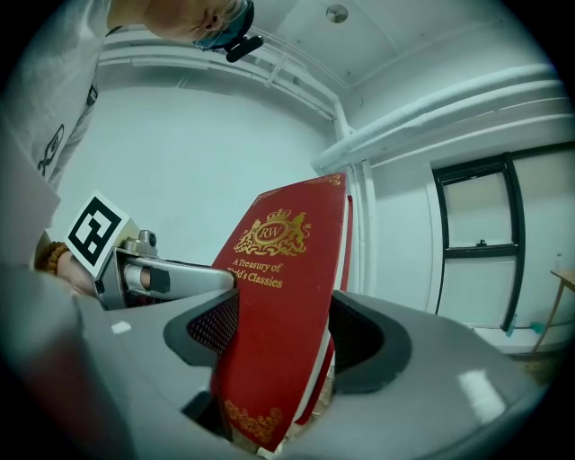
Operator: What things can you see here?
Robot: A book, gripper, person, black-and-white marker, window, pipes and wooden furniture
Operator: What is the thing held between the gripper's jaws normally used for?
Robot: Reading
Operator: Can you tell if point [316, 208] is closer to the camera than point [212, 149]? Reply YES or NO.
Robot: YES
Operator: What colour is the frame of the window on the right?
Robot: Black
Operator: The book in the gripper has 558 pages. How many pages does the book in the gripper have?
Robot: 558 pages
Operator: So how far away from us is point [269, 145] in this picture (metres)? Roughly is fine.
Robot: ~1.25 m
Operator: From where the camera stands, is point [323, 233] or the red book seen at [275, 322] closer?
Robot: the red book seen at [275, 322]
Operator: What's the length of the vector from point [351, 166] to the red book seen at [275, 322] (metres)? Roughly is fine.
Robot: ~1.72 m
